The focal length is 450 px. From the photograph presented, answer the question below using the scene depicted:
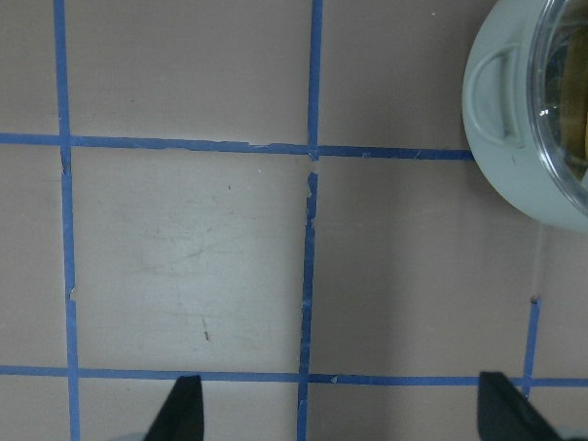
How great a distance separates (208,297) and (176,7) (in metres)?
0.279

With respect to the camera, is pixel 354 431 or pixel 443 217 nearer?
pixel 443 217

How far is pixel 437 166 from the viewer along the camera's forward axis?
44.3 cm

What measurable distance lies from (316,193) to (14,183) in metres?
0.294

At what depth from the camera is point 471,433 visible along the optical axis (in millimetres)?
486

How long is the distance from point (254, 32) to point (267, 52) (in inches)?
0.82

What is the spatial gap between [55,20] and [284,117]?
0.229 m

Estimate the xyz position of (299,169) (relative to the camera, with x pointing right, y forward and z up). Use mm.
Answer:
(5, 442, 50)

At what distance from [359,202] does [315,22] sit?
0.574 feet

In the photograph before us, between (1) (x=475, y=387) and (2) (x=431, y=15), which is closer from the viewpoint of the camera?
(2) (x=431, y=15)

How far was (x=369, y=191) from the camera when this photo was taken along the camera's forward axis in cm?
44.6

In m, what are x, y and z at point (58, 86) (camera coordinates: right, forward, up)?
(-0.221, 0.428, 0.126)

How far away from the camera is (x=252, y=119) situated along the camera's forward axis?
0.434 m

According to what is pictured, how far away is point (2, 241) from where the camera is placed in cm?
45.0

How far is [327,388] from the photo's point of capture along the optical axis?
476mm

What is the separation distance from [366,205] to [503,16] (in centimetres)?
19.8

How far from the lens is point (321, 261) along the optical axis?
1.496ft

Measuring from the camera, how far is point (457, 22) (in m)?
0.423

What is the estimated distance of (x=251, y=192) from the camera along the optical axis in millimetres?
445

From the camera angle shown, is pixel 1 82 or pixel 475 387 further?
pixel 475 387

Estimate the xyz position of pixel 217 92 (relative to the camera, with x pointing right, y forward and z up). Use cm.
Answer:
(-7.2, 43.1, 12.1)
